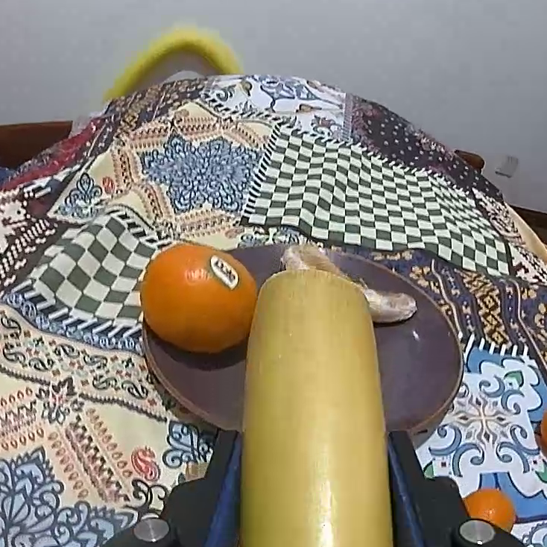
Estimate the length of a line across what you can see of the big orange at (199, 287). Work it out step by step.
Physical size ≈ 5.5 cm
Edges: (185, 349), (209, 247)
Size in the image = sqrt((209 - 185)^2 + (349 - 247)^2) = 105 px
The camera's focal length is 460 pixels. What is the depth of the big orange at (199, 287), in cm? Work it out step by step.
Depth = focal length * physical size / size in the image = 460 * 5.5 / 105 = 24.1 cm
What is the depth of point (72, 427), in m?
0.199
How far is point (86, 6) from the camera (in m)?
0.963
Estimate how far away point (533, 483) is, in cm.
23.1
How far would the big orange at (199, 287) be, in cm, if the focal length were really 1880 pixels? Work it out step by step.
Depth = focal length * physical size / size in the image = 1880 * 5.5 / 105 = 98.5 cm
